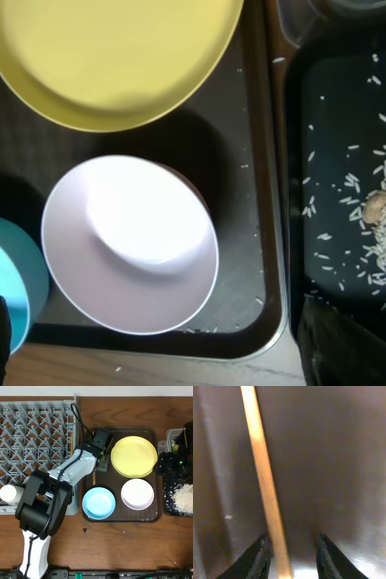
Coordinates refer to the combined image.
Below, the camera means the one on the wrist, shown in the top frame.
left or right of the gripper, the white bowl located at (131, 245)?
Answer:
The answer is left.
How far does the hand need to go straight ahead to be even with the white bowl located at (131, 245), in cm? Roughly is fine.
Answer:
About 18 cm, forward only.
